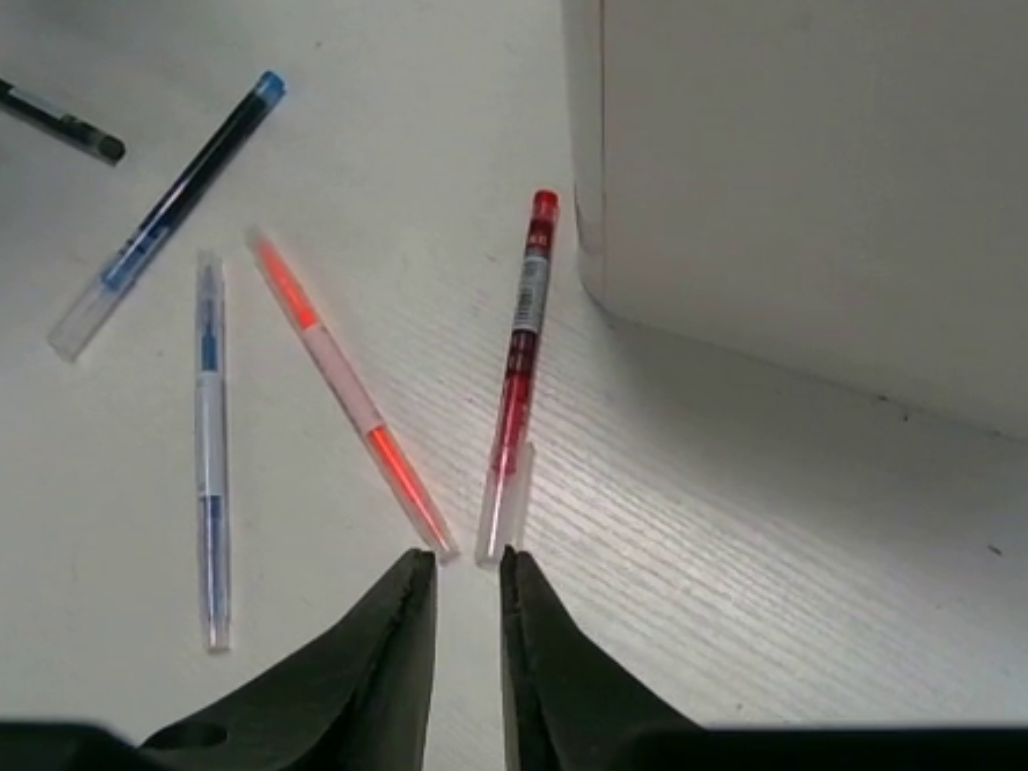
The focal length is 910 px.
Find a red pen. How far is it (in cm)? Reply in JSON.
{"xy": [508, 482], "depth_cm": 31.5}
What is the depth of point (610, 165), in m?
0.24
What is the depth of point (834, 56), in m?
0.18
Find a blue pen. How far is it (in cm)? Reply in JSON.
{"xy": [116, 278], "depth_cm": 35.7}
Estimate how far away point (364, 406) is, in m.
0.33
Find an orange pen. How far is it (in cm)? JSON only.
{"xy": [336, 371], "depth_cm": 33.2}
